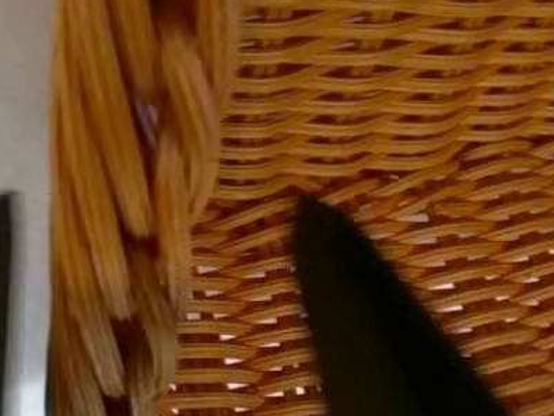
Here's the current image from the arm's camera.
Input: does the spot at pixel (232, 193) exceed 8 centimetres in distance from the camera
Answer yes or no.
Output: Yes.
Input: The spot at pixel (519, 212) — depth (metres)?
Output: 0.226
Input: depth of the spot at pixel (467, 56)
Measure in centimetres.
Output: 20.4
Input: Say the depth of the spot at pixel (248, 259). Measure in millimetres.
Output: 184
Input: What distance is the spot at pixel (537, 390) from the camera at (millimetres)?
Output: 198
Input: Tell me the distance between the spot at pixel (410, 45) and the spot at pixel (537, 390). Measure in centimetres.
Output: 7.6
